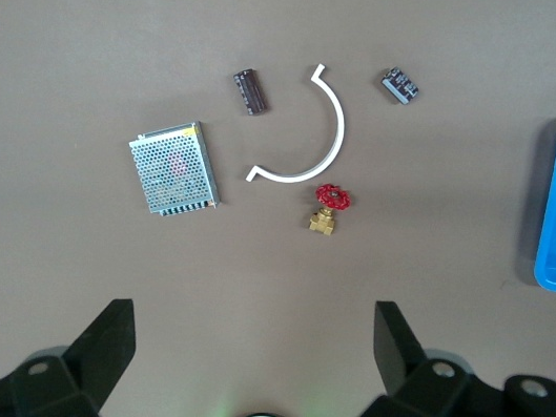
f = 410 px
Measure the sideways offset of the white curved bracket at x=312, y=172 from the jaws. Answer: Around 5.8 cm to the right.
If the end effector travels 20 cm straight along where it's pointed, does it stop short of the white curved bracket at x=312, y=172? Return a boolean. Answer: true
